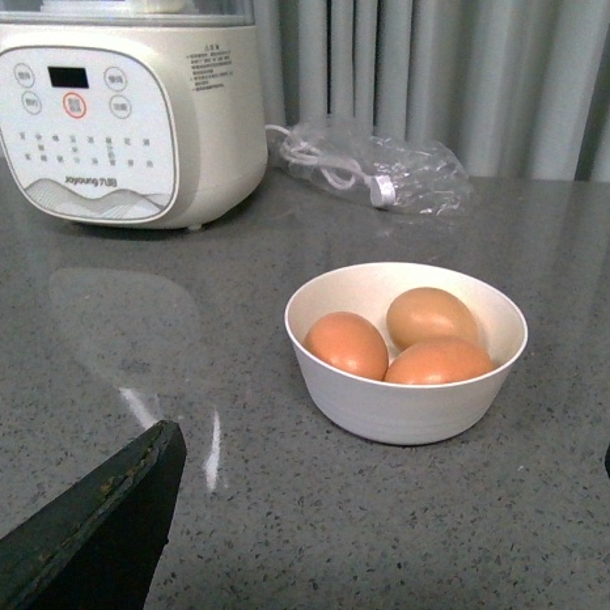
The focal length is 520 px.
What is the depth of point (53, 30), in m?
0.37
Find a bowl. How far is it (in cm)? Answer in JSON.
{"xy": [378, 411], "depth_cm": 22.8}
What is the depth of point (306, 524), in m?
0.21
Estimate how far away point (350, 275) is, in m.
0.31
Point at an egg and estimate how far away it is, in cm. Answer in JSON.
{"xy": [340, 339], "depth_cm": 25.1}
